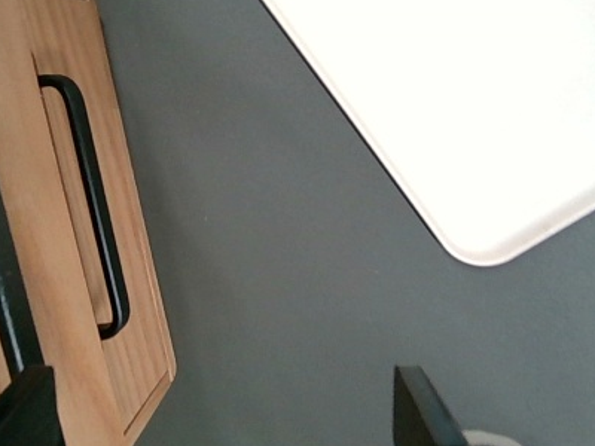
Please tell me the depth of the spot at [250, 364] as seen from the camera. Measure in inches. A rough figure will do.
20
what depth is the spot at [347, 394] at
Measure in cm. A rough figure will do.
50
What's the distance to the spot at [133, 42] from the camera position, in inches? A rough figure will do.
17
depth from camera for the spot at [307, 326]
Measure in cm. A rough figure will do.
49
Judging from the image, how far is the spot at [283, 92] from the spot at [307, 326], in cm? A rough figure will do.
19
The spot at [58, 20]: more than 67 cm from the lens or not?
No.
